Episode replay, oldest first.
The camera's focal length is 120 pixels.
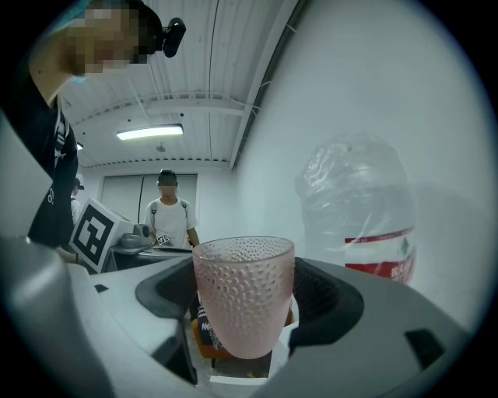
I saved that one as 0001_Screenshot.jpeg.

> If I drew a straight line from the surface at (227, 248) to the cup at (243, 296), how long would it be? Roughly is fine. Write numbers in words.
five centimetres
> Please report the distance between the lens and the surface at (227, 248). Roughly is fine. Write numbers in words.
ten centimetres
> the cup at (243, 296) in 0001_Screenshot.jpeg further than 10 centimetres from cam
no
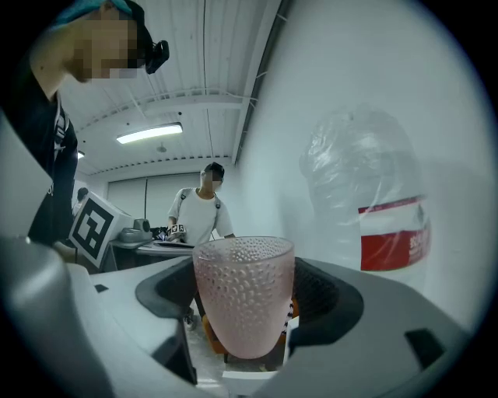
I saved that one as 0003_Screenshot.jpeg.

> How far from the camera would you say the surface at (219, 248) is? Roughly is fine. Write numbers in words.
ten centimetres
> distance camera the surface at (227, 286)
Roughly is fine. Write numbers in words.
five centimetres
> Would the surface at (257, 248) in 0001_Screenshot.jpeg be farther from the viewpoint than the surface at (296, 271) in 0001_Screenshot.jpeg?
yes
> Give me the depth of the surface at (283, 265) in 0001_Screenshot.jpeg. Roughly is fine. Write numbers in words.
seven centimetres
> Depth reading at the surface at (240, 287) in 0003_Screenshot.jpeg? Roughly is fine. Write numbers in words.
five centimetres
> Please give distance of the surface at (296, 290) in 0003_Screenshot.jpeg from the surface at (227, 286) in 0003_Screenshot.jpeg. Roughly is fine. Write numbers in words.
five centimetres
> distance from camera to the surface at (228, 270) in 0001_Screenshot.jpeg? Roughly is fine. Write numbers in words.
six centimetres
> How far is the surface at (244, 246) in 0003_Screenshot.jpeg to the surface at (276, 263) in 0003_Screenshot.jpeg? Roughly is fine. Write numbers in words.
five centimetres
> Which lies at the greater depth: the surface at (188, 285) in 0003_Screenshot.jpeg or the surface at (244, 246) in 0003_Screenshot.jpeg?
the surface at (244, 246) in 0003_Screenshot.jpeg
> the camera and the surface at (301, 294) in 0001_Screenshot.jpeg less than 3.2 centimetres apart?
no
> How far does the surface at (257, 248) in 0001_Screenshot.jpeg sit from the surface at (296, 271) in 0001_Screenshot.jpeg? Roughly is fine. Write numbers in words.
four centimetres
